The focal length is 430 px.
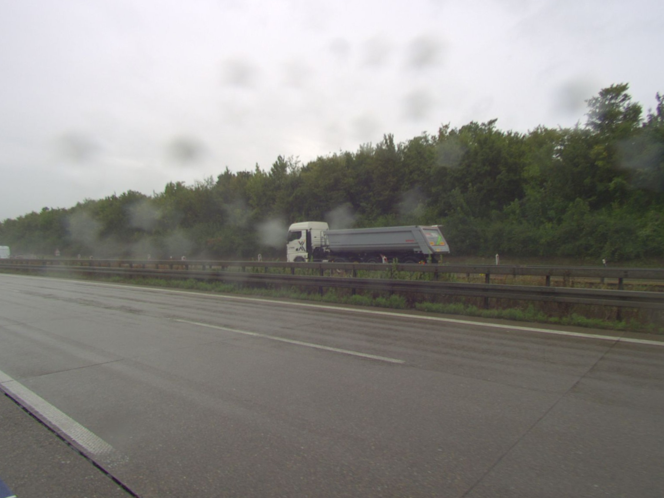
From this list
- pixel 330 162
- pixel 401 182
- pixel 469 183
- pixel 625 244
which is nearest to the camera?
pixel 625 244

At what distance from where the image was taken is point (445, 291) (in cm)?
1098

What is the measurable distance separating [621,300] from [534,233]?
79.9 ft

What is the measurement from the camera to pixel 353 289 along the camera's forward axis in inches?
532

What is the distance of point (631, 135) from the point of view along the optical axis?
30.9 meters

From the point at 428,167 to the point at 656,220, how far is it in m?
17.8

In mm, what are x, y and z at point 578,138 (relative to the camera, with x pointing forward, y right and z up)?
(33773, 18722, 8163)

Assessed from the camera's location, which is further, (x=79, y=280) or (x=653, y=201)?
(x=653, y=201)

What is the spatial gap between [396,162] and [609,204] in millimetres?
19517

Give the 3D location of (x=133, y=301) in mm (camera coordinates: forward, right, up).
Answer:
(12079, -5641, -1457)

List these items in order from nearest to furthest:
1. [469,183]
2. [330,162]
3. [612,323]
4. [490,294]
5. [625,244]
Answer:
[612,323] → [490,294] → [625,244] → [469,183] → [330,162]

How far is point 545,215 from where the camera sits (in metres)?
32.1

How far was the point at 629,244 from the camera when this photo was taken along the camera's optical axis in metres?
28.7

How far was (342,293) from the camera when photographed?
12557mm

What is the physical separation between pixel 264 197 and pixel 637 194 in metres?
41.2

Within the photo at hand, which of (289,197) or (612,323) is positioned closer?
(612,323)

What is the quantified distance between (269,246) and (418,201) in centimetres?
1789

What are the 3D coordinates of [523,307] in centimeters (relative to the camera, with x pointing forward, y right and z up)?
(935, 404, -121)

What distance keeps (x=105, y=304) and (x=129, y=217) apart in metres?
71.5

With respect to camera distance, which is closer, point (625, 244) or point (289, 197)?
point (625, 244)

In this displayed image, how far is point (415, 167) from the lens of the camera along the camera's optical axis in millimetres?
43585

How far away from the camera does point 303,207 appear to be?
171ft

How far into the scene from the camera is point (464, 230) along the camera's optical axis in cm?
2505
